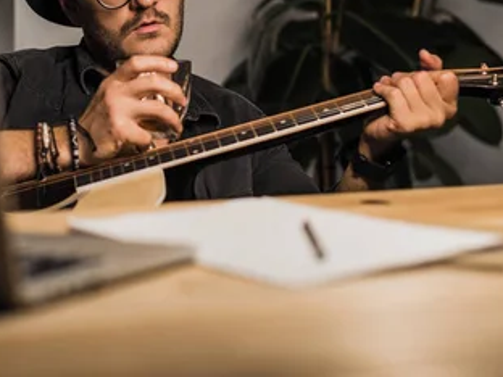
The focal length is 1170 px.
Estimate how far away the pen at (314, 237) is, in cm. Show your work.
Edges: (304, 221), (322, 259)
Real size parallel to the image plane: about 2.7 cm
Size in the image = sqrt((322 - 304)^2 + (259 - 221)^2) = 42 px
Depth = focal length * real size / size in the image = 1170 * 2.7 / 42 = 75.2 cm
